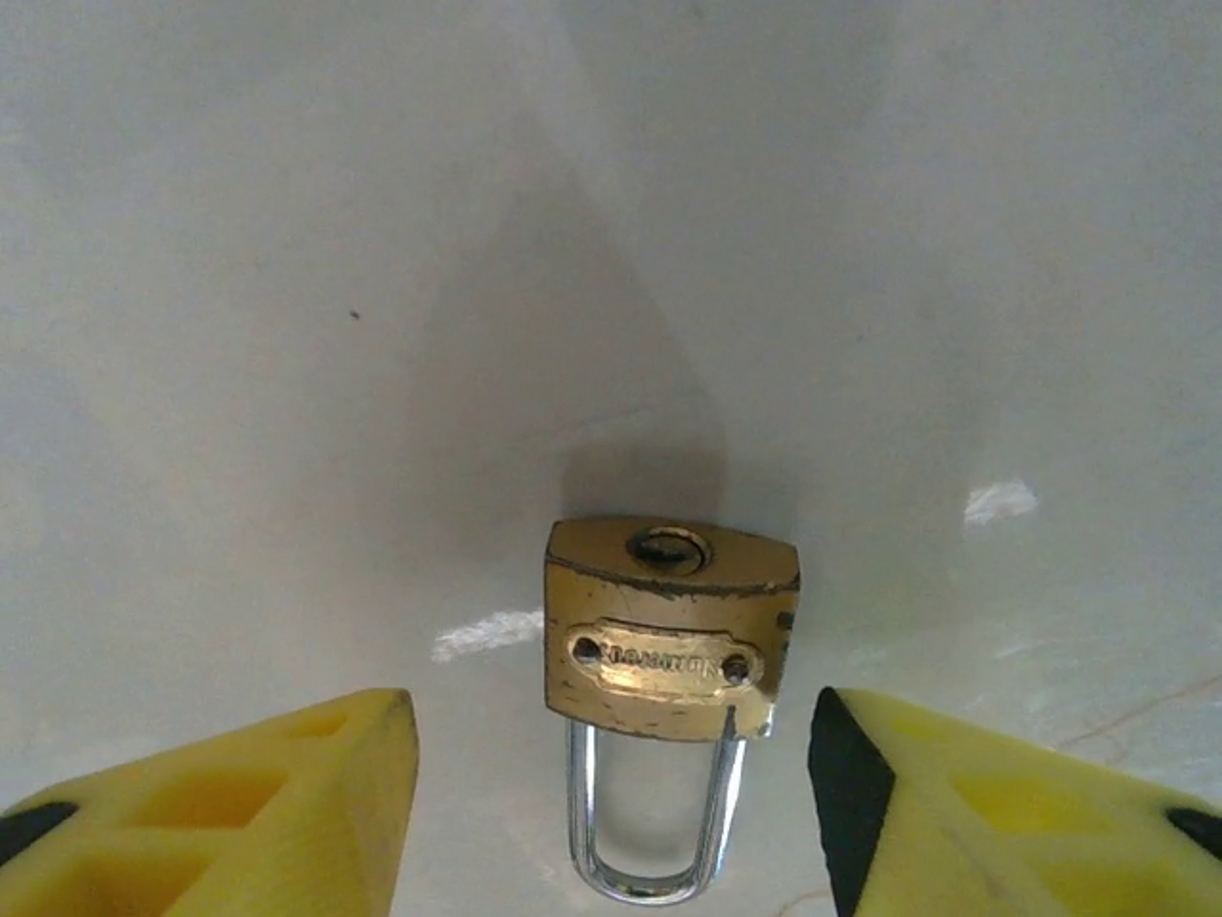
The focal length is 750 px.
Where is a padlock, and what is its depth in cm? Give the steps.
Location: (669, 616)
Edge pixels: (556, 711), (772, 711)
Span in the image = 772 - 556 = 216 px
True span: about 2.7 cm
Depth = focal length * true span / span in the image = 750 * 2.7 / 216 = 9.4 cm
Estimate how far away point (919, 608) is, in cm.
9.6
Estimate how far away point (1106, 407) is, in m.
0.080
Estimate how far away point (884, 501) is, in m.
0.089
